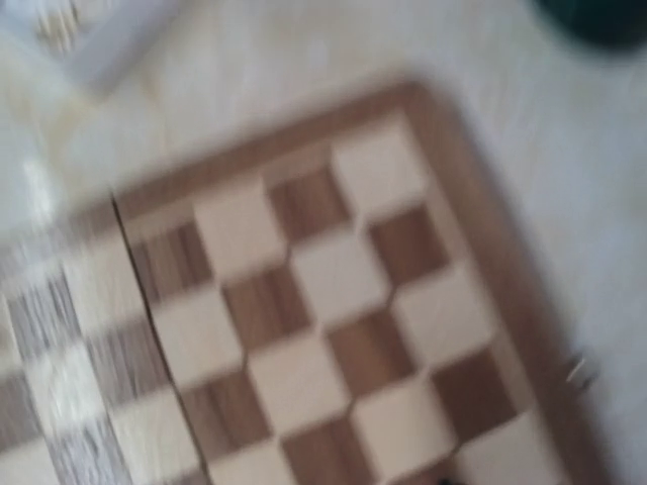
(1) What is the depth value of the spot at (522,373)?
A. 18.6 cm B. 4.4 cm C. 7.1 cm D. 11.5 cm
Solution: A.
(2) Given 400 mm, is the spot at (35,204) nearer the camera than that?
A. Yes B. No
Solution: A.
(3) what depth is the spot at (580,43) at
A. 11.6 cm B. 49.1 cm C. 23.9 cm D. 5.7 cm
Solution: C.
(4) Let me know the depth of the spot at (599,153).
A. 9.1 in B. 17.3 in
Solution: A.
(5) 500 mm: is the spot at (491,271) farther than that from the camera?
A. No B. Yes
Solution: A.
